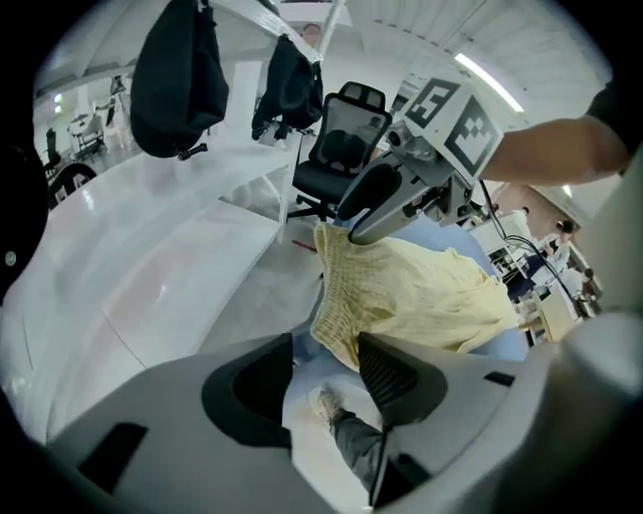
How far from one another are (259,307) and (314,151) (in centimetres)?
118.6

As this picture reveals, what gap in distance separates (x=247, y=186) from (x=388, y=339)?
134.2cm

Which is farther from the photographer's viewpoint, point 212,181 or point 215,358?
point 212,181

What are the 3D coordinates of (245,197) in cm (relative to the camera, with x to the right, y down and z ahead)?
(-64.3, -52.2, 112.0)

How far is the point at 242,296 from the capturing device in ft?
2.470

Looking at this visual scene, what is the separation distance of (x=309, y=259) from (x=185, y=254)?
74.1 centimetres

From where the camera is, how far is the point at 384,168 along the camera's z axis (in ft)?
0.542

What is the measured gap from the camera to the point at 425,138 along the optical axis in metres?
0.093

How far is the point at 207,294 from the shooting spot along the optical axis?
539mm

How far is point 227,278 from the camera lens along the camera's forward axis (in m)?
0.609

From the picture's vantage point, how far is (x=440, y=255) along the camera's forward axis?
10.70 inches

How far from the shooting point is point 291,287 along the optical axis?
2.874 feet

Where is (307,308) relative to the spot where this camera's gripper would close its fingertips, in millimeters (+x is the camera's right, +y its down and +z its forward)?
(-96, 218, 716)

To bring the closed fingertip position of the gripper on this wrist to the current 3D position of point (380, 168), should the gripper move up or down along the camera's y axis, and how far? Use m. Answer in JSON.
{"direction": "up", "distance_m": 0.170}

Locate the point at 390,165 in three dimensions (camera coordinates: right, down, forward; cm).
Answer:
(8.0, -11.5, 15.7)

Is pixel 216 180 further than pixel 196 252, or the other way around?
pixel 196 252

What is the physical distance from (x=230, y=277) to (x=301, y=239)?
626mm

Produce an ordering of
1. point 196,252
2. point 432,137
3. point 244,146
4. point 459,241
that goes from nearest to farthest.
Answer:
point 432,137 → point 459,241 → point 244,146 → point 196,252

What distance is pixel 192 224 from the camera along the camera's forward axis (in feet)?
2.346

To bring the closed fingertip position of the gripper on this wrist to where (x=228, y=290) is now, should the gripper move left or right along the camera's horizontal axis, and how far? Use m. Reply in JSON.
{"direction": "left", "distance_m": 0.413}

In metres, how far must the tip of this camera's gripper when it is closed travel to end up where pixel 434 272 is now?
0.222

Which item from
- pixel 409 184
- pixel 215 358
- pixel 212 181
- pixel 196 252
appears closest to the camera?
pixel 215 358

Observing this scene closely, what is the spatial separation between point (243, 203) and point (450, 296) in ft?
4.519

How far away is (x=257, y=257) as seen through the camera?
74.5 cm

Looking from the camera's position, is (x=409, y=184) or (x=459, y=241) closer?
(x=409, y=184)

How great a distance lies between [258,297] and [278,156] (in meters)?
0.693

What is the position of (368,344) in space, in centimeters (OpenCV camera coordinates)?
(3.1, 5.9, 9.5)
